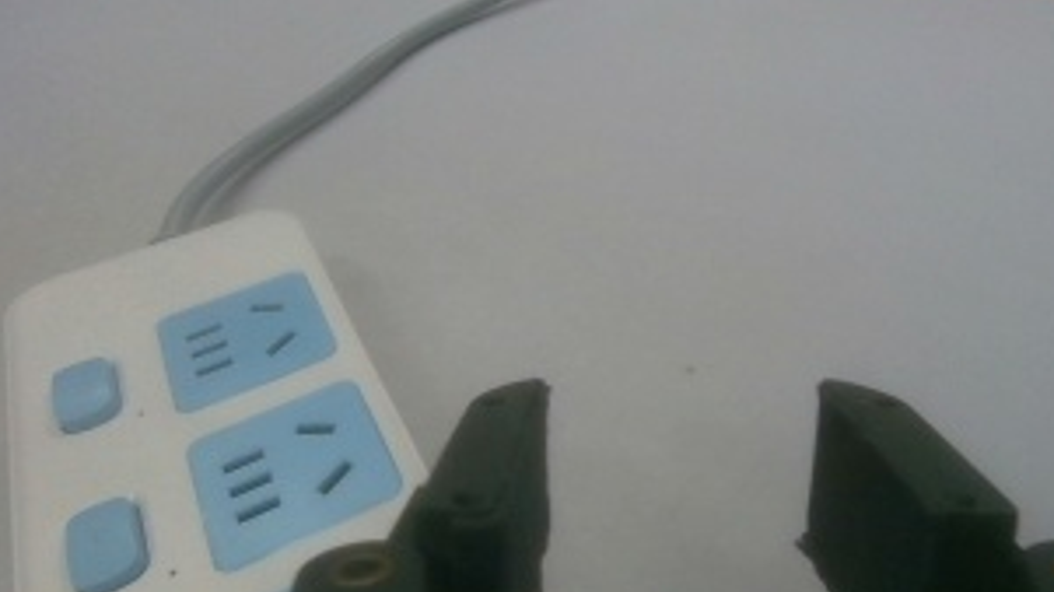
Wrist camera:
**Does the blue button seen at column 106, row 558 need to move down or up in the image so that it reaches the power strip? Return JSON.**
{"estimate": "up"}

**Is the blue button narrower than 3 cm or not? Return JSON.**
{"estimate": true}

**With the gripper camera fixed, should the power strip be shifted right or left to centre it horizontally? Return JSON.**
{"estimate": "right"}

